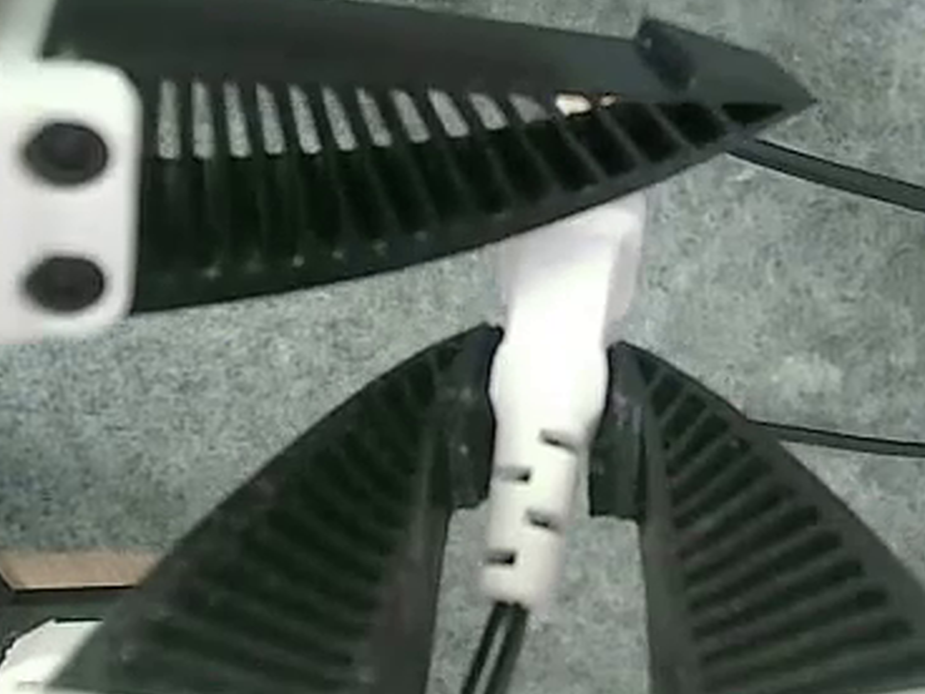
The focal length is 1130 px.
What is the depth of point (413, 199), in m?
0.110
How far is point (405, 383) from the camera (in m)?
0.112
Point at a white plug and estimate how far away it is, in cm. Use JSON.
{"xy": [536, 461], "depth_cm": 10.6}
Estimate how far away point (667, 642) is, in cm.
8.9
